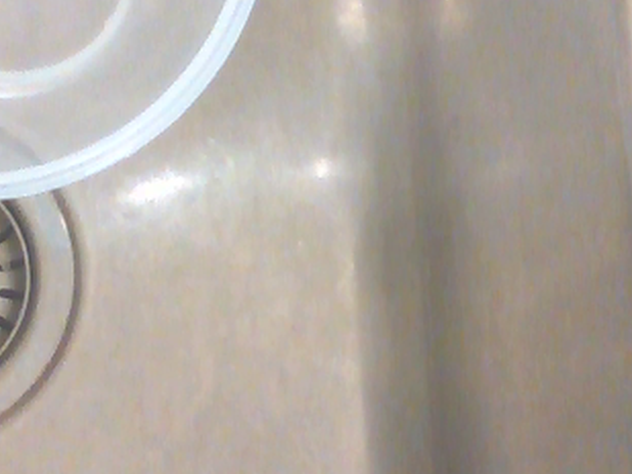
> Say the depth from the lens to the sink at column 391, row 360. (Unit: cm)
Approx. 38.3 cm.
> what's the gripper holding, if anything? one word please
unclear
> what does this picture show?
a close view into a metal sink, with part of a clear round plastic item at the top left and a drain strainer at the left edge.
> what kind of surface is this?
it's the smooth, shiny metal inside of a sink.
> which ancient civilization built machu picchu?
machu picchu was built by the inca.
